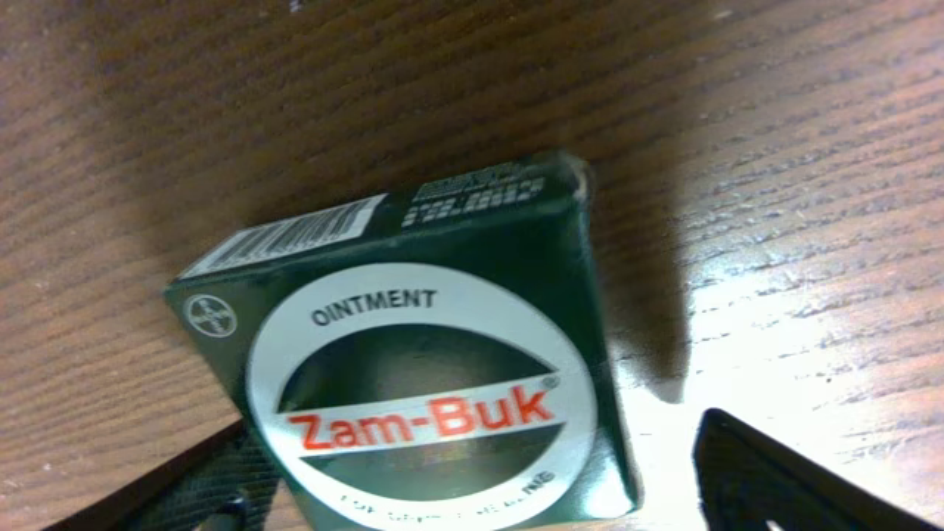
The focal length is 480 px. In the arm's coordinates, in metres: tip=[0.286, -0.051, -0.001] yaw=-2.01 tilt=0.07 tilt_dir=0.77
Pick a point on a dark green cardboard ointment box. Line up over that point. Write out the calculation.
Dark green cardboard ointment box: pixel (388, 314)
Spot straight below the gripper: (471, 436)
Offset right in the picture: about -0.010 m
Offset up in the picture: about 0.037 m
Picture right, in the arm's axes = (cos(yaw), sin(yaw)) = (cos(-2.01), sin(-2.01)) = (-0.425, -0.905)
Picture up, in the arm's axes = (-sin(yaw), cos(yaw)) = (0.905, -0.425)
Move = offset right * picture right + offset up * picture up = -0.010 * (-0.425, -0.905) + 0.037 * (0.905, -0.425) = (0.038, -0.007) m
Target = tip + move = (0.286, -0.051) + (0.038, -0.007) = (0.324, -0.058) m
Length of the move = sqrt(0.038^2 + (-0.007)^2) = 0.039 m
Lined up before moving (within 0.02 m)? 0.039 >= 0.02, so no
